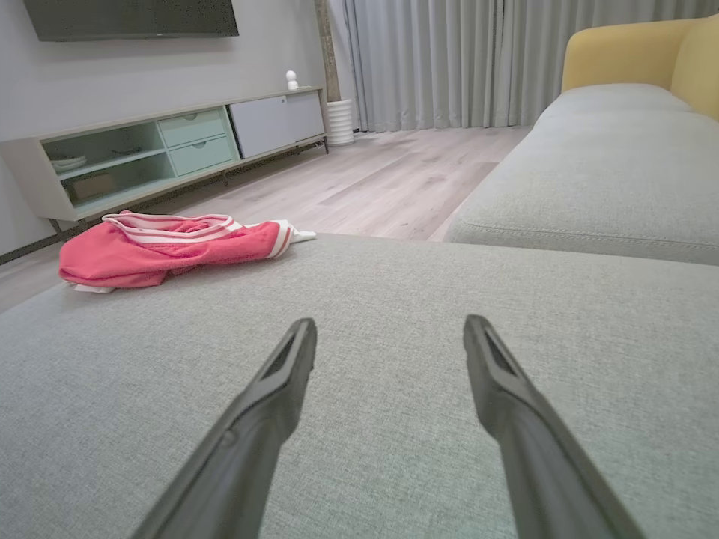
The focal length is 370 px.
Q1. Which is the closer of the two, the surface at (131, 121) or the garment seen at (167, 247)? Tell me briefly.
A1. That would be the garment seen at (167, 247).

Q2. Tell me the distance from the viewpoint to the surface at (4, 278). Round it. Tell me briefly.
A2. Roughly 161 cm.

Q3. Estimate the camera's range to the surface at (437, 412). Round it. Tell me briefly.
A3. Depth: 20 cm.

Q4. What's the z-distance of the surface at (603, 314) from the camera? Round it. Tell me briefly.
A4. The depth is 26 cm.

